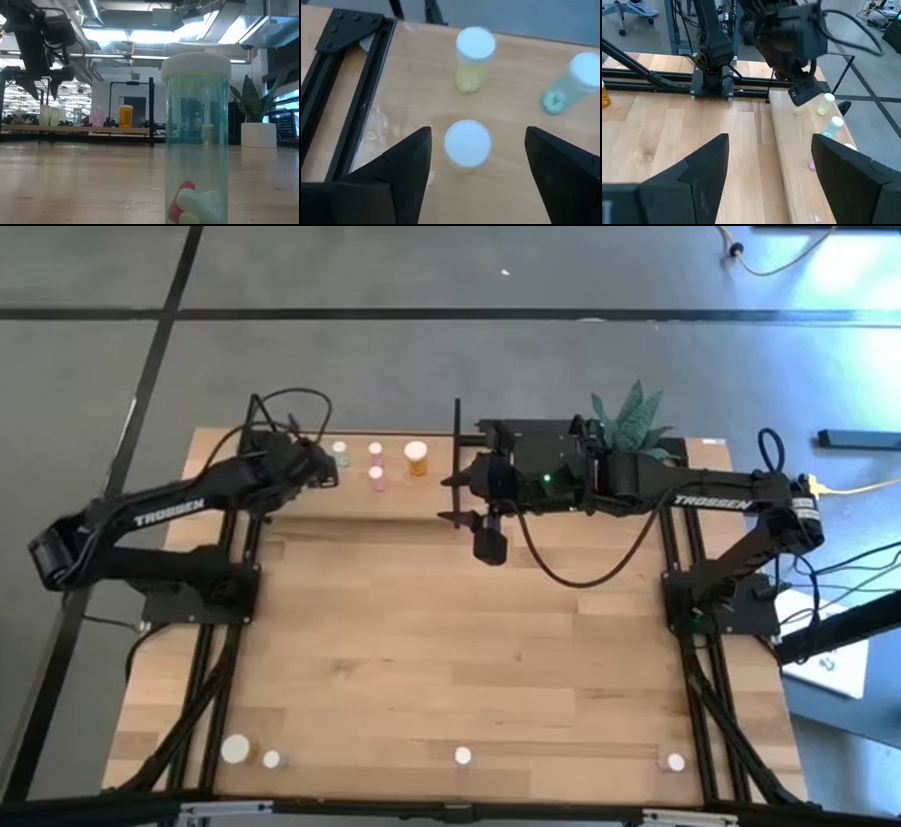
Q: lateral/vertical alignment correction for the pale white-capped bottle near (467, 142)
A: left: 0.2 inches, down: 0.4 inches
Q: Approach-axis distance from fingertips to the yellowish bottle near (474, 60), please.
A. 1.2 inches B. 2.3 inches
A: B
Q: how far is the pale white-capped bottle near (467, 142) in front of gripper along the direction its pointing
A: 0.6 inches
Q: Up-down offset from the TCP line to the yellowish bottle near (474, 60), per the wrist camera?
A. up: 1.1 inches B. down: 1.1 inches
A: A
